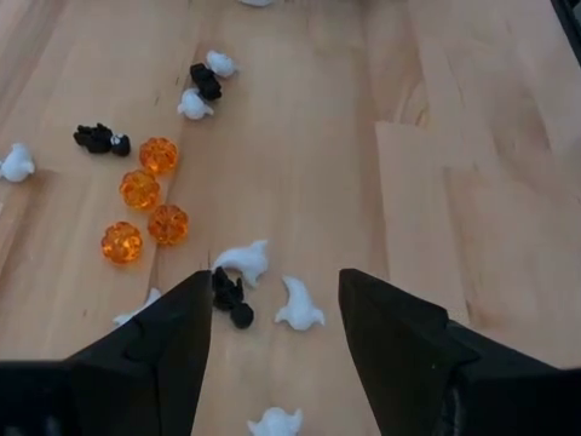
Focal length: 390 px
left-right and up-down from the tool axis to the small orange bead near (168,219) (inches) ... left: 2.2, then down: 0.8
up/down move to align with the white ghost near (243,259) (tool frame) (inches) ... down: 1.6
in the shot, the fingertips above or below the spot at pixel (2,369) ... above
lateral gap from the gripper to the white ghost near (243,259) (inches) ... left: 0.5
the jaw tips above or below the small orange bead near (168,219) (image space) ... below
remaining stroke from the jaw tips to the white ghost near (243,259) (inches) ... 4.0
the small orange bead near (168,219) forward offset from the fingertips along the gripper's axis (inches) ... 4.6
